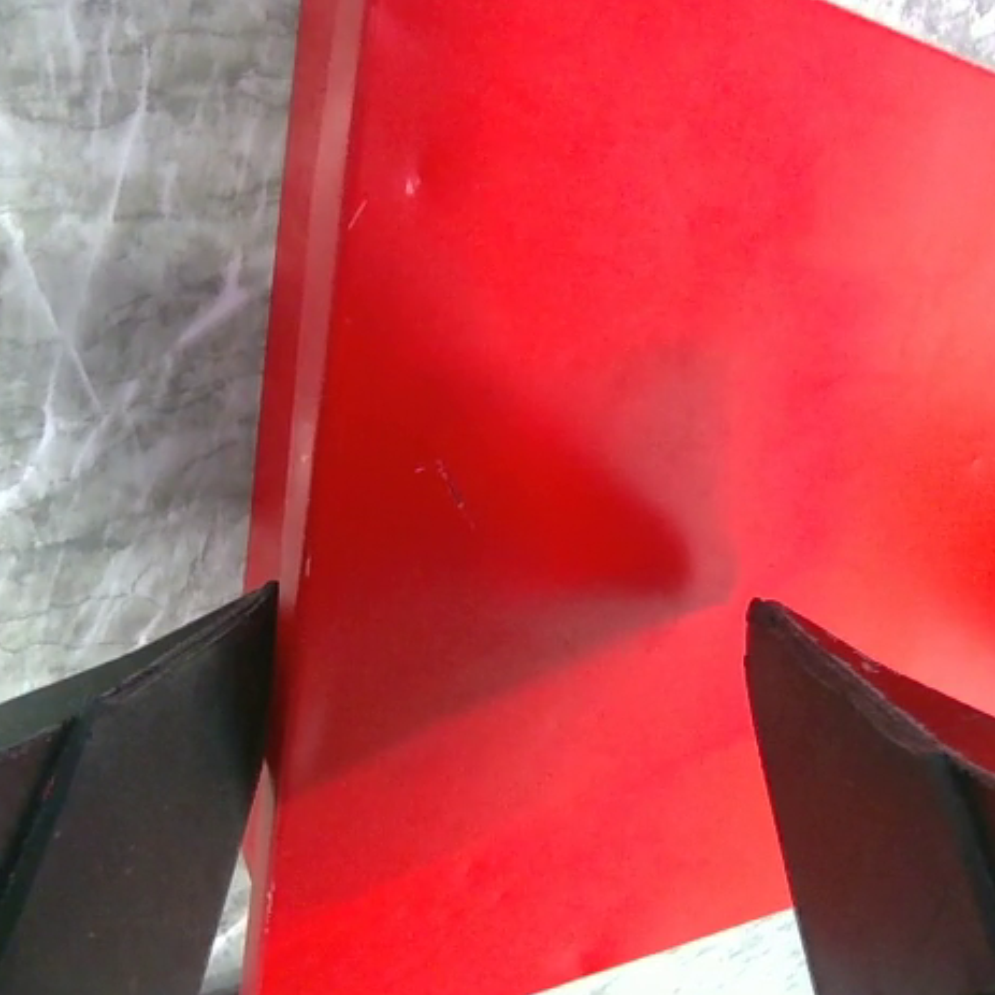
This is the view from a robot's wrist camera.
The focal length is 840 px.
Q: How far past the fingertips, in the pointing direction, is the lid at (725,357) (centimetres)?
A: 2.5cm
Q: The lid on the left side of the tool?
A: nope
